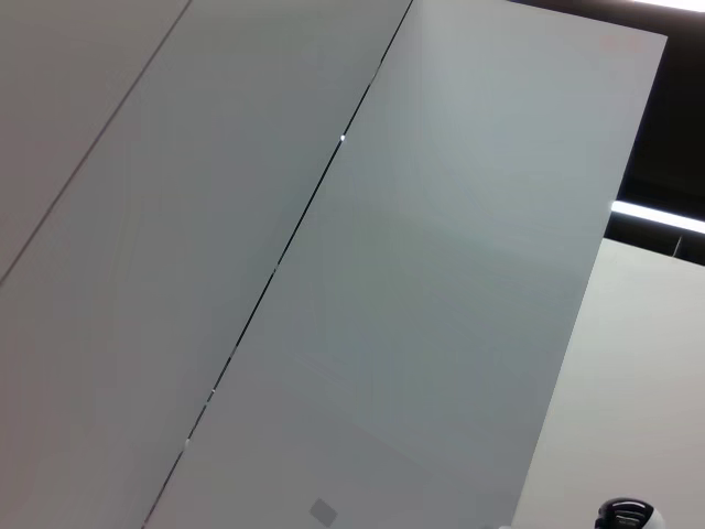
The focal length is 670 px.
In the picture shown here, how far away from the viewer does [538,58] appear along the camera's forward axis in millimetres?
1034

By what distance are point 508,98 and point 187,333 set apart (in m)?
0.59

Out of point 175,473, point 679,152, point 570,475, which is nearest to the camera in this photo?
point 175,473

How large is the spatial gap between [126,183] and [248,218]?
0.23 meters

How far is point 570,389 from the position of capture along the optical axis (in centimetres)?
261.4

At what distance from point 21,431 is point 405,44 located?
78.4 centimetres

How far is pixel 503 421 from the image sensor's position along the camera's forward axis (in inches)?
32.48

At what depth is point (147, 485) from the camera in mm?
794

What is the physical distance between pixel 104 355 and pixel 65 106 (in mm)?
246

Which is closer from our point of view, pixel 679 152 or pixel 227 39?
pixel 227 39

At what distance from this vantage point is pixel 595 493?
246.2 centimetres

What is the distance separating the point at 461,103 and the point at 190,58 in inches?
19.92

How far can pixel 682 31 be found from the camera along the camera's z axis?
2751 mm

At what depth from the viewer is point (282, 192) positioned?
875 millimetres

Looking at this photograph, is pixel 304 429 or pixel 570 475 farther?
pixel 570 475

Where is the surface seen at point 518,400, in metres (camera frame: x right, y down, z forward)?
(0.214, 0.166, 0.834)

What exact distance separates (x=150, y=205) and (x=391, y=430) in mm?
406

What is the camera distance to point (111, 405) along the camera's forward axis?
0.68 m

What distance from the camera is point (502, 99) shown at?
1011 mm

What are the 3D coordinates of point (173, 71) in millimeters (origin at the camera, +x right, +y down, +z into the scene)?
(-154, -176, 607)

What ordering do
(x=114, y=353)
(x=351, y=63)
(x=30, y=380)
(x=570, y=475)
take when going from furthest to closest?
(x=570, y=475) > (x=351, y=63) > (x=114, y=353) > (x=30, y=380)

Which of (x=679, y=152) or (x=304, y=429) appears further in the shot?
(x=679, y=152)

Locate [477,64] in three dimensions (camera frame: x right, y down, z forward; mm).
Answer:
(204, -312, 1039)
